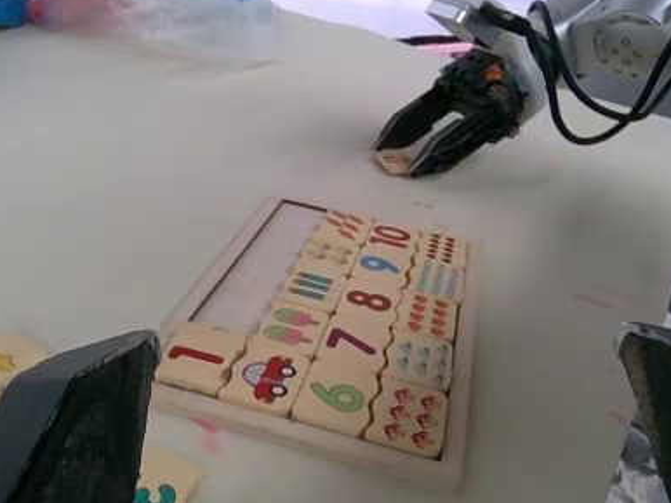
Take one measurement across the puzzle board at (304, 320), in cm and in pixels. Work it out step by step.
Physical size: about 12.8 cm
Edge pixels: (192, 288), (470, 367)
Size in pixels = sqrt((470 - 192)^2 + (367 - 288)^2) = 289 px
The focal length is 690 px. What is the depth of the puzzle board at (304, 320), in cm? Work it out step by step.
Depth = focal length * physical size / size in pixels = 690 * 12.8 / 289 = 30.6 cm
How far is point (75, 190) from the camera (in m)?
0.377
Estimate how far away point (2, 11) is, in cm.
60.1
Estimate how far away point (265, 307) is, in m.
0.306
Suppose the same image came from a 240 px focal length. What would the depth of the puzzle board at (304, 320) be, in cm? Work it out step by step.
Depth = focal length * physical size / size in pixels = 240 * 12.8 / 289 = 10.6 cm
